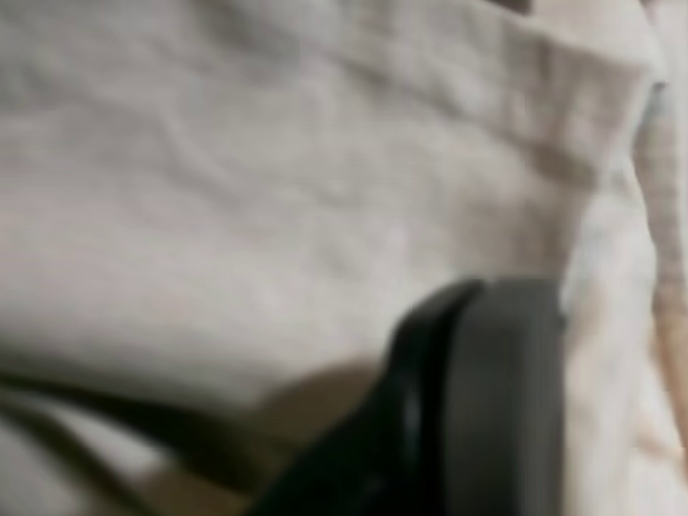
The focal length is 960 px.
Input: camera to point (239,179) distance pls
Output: 13.6 cm.
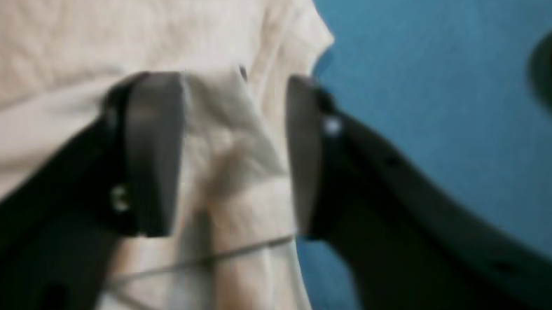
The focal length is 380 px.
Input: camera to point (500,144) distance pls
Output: 16.0 cm.
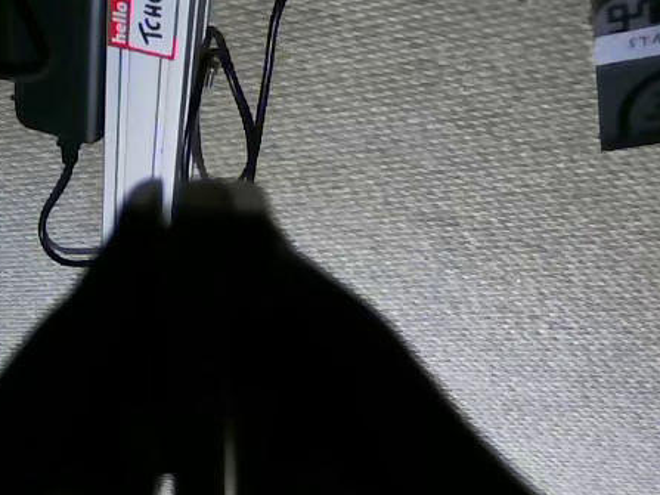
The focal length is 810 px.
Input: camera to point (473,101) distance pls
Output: 63.3 cm.
